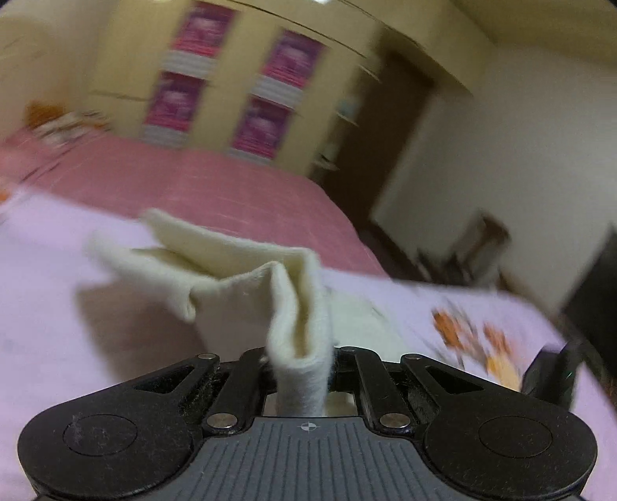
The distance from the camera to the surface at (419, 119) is 3072 millimeters.
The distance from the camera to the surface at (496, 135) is 2263 millimeters.
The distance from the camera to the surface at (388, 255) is 3177 millimeters.
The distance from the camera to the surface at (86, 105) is 1631 millimeters.
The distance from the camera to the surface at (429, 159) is 3040 millimeters.
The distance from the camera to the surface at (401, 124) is 3058 millimeters.
